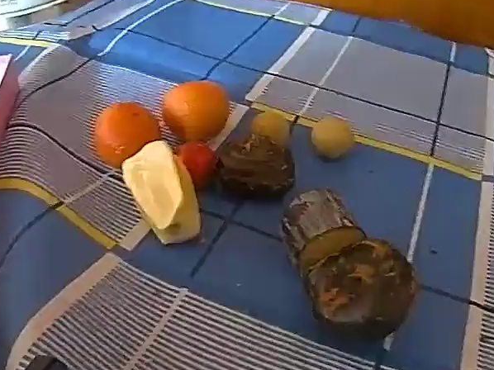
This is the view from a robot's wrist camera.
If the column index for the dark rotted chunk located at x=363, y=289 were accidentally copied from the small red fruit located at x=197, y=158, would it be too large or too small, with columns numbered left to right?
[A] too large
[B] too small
[B]
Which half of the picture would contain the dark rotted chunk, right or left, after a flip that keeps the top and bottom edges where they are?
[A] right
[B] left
[B]
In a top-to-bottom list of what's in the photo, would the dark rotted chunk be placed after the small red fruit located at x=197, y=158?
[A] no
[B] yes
[B]
